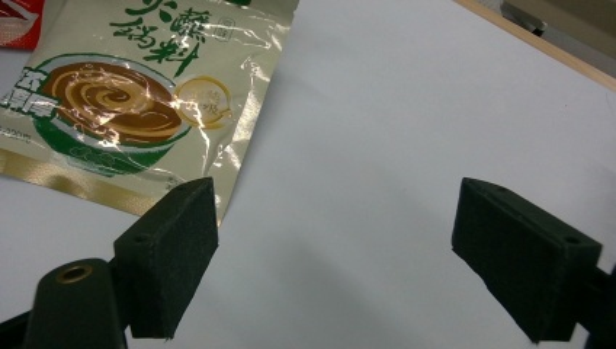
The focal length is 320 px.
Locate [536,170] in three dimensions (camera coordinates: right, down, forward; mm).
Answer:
(157, -2, 215)

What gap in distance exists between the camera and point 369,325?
0.448ft

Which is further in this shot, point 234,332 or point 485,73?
point 485,73

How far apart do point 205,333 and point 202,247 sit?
0.187 feet

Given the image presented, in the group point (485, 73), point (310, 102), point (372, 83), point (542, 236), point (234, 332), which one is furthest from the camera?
point (485, 73)

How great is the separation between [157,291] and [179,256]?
0.010 m

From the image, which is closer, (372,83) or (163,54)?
(163,54)

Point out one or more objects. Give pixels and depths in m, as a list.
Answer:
- pouch (138, 95): 0.157 m

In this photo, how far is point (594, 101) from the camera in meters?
0.284

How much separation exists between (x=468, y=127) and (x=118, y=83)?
8.71 inches

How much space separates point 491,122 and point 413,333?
17.1 centimetres

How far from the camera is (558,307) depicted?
0.065 m

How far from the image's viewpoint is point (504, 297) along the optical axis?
77mm

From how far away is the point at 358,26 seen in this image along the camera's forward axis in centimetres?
26.9

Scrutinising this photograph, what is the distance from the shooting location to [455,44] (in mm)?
288

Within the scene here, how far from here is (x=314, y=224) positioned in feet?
0.518

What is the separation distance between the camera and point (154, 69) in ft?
0.548

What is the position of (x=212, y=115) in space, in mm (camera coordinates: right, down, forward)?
(-51, -31, 169)
